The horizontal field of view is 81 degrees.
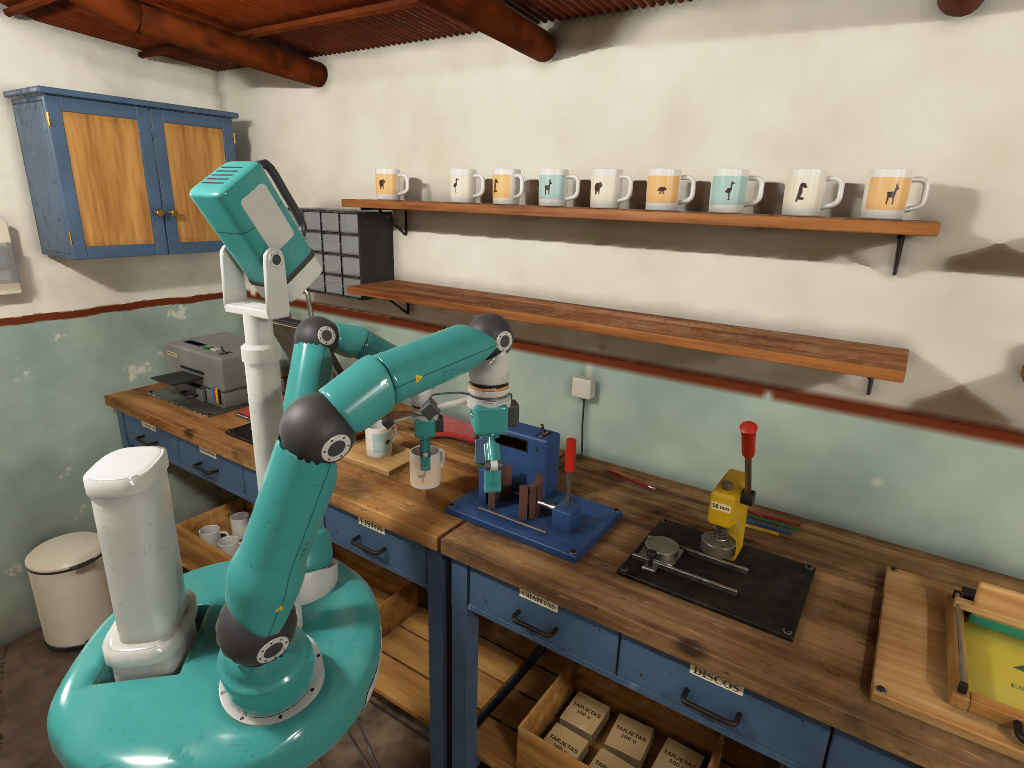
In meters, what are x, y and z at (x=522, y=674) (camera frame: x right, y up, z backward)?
(0.035, -0.981, -2.018)

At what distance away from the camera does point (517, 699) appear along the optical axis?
1848 mm

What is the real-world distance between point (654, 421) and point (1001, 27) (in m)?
1.13

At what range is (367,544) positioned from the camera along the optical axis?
1643 millimetres

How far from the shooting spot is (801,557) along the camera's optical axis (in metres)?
1.39

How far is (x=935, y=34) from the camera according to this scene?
1.21 m

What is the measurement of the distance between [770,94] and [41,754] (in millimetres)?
2753

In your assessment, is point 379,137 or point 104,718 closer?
point 104,718

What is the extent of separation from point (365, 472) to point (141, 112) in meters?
1.50

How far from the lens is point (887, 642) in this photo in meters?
1.10

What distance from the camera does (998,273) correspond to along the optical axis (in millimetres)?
1237

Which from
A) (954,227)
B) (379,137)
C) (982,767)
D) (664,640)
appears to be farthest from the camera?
(379,137)

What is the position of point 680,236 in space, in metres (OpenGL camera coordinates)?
(0.446, 0.391, -1.583)

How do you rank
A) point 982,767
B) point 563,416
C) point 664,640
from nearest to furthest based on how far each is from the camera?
point 982,767, point 664,640, point 563,416

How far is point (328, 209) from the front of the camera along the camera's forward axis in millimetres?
2131

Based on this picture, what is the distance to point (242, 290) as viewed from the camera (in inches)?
37.39

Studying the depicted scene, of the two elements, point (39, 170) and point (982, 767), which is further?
point (39, 170)

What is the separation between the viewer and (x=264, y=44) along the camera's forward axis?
195.0cm

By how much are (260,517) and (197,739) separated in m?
0.40

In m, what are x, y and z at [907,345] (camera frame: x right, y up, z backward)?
(0.897, 0.087, -1.356)

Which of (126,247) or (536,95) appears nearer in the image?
(536,95)

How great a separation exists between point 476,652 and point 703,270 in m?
1.16

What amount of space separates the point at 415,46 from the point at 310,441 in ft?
5.45
